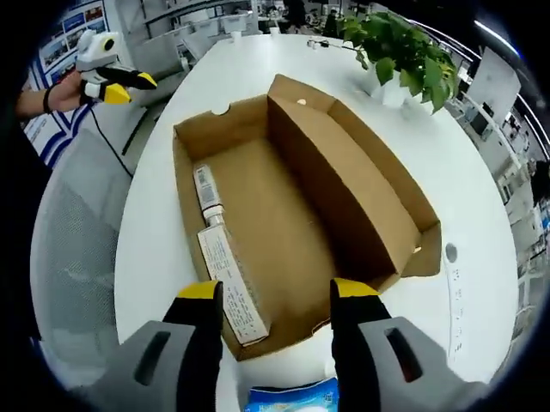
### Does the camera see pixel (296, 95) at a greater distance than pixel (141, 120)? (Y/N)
N

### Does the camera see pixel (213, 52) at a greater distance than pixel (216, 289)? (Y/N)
Y

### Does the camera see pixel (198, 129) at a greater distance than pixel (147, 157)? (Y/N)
N

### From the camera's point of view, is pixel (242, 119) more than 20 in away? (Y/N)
N

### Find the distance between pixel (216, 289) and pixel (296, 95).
11.8 in

